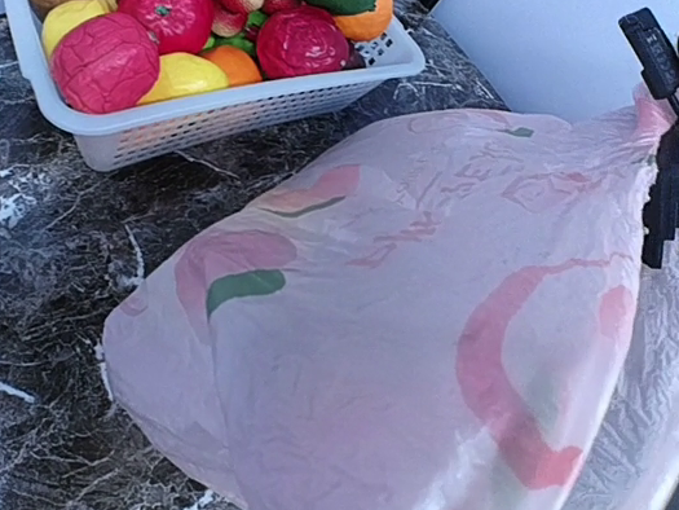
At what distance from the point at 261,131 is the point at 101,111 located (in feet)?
0.654

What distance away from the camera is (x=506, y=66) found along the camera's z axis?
723 mm

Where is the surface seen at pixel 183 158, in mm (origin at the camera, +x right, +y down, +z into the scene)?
(-132, -82, 354)

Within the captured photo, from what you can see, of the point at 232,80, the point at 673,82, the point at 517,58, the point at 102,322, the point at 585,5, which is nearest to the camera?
the point at 673,82

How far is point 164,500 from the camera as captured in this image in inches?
9.37

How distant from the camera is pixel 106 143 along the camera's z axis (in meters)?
0.257

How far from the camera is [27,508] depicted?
0.193m

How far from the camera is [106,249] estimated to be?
0.292 meters

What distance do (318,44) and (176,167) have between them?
15.2cm

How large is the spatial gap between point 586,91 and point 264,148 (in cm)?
55.8

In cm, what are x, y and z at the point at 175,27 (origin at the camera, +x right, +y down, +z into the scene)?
(-11.2, -15.8, 26.5)

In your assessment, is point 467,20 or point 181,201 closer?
point 181,201

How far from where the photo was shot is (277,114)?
0.374 metres

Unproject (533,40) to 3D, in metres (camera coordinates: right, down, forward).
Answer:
(0.340, -0.374, 0.664)

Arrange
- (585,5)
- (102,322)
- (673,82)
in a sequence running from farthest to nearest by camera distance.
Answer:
(585,5)
(102,322)
(673,82)

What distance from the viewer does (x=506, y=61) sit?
2.355ft

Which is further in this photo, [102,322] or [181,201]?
[181,201]

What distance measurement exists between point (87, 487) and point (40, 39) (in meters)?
0.301

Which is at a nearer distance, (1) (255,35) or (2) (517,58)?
(1) (255,35)

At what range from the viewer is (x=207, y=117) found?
0.294 meters

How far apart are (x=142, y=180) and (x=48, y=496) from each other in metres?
0.243

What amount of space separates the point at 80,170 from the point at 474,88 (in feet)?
1.874

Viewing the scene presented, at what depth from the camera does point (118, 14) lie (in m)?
0.209
